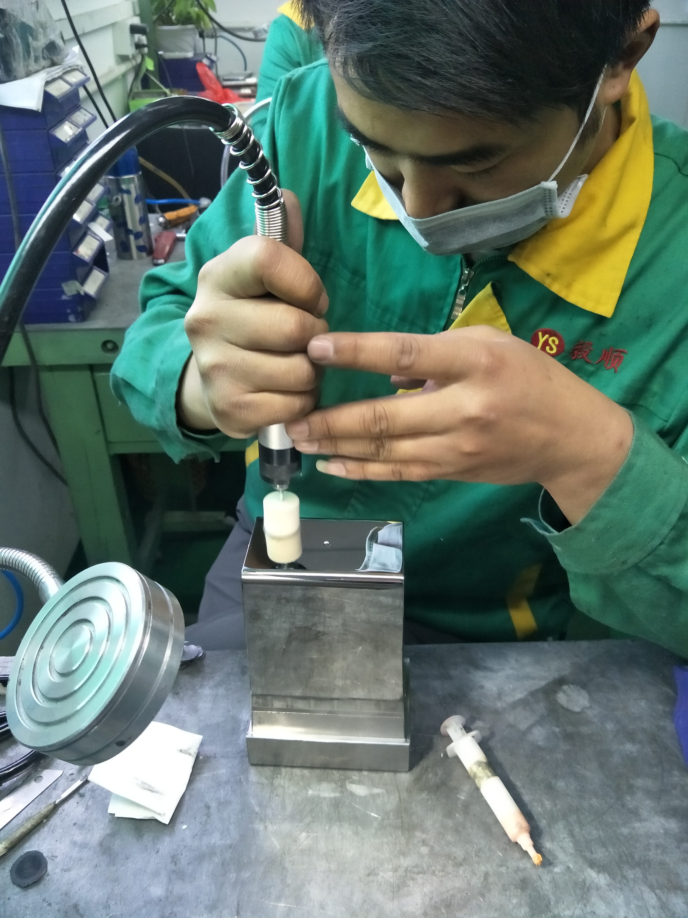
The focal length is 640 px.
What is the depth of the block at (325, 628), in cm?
41.4
